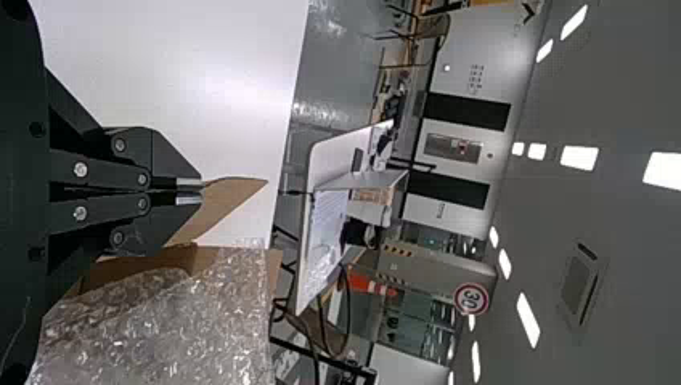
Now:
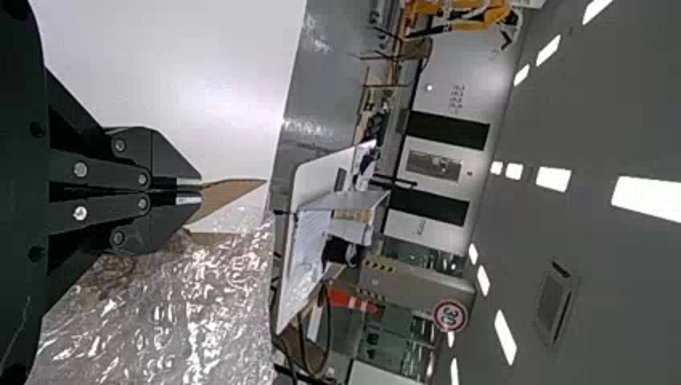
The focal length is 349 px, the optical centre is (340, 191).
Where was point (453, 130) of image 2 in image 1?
[472, 111]
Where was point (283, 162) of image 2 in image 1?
[298, 143]
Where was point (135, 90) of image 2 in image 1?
[132, 48]
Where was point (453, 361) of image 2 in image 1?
[474, 345]
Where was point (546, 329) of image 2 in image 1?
[572, 312]
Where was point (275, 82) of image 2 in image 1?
[285, 49]
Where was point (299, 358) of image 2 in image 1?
[320, 340]
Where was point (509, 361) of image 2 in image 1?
[533, 344]
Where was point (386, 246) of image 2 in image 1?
[404, 231]
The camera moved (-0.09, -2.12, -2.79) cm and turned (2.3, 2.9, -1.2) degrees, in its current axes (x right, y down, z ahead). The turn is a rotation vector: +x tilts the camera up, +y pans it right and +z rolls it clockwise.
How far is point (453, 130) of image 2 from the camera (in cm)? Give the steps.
Match in image 1: (472, 111)
Lens distortion: small
Without the rotation = (472, 111) rotated by (-2.3, -2.9, 1.2) degrees = (453, 129)
Parallax in y = 129 − 130 = -1 px, too small to triangulate
Depth by eye ≈ 948.4 cm
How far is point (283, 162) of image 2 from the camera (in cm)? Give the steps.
Match in image 1: (298, 143)
Lens distortion: small
Without the rotation = (298, 143) rotated by (-2.3, -2.9, 1.2) degrees = (281, 156)
Parallax in y = 156 − 162 = -6 px, too small to triangulate
Depth by eye ≈ 276.5 cm
